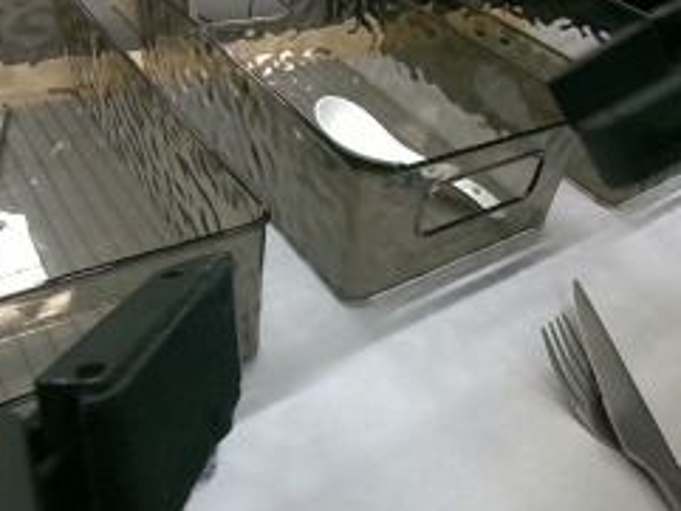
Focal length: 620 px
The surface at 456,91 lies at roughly 15.8 inches from the camera.
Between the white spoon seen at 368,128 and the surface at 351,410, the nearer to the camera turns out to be the surface at 351,410.
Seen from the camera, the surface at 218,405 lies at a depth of 3.6 inches.
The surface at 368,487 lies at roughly 9.0 inches from the camera.
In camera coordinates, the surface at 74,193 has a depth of 13.3 inches.
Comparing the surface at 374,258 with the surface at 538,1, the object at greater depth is the surface at 538,1.
